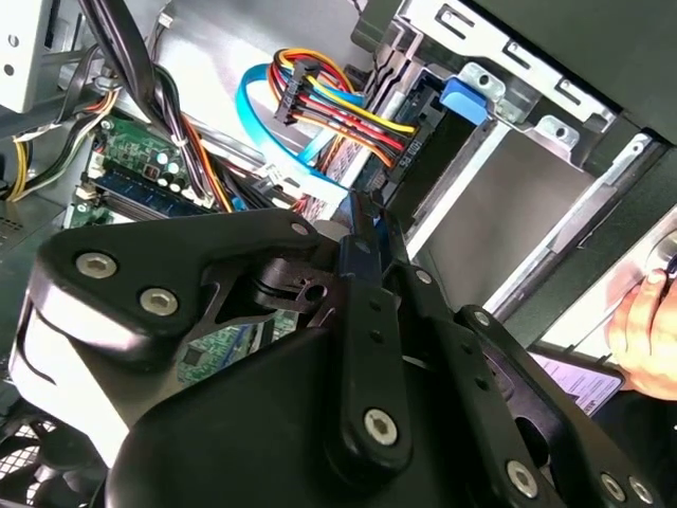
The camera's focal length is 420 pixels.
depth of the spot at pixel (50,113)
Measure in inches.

That's 8.7 inches.

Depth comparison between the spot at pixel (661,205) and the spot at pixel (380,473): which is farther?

The spot at pixel (661,205) is more distant.

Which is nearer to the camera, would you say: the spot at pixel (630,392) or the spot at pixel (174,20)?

The spot at pixel (174,20) sits closer.

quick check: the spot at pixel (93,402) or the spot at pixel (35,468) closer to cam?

That's the spot at pixel (93,402).

